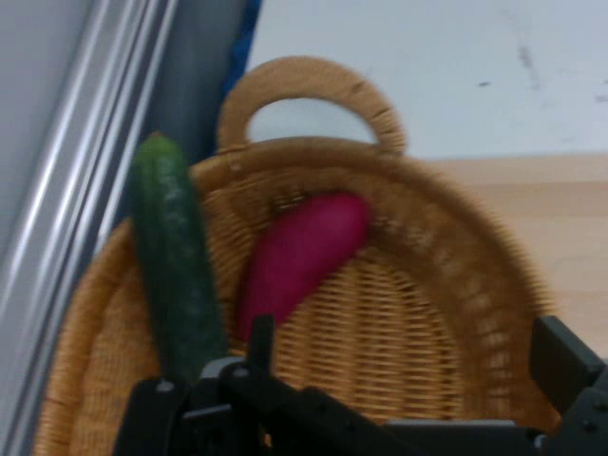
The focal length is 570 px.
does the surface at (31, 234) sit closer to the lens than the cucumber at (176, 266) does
no
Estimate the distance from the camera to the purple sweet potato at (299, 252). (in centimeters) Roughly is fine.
approximately 33 cm
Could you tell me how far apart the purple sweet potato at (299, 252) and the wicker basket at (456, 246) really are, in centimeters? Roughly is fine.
approximately 9 cm
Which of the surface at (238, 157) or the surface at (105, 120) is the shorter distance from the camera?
the surface at (238, 157)
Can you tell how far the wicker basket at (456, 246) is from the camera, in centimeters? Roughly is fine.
approximately 32 cm
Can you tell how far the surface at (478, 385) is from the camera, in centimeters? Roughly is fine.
approximately 32 cm
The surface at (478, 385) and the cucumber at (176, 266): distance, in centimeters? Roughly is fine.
approximately 18 cm
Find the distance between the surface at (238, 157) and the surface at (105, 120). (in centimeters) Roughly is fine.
approximately 26 cm
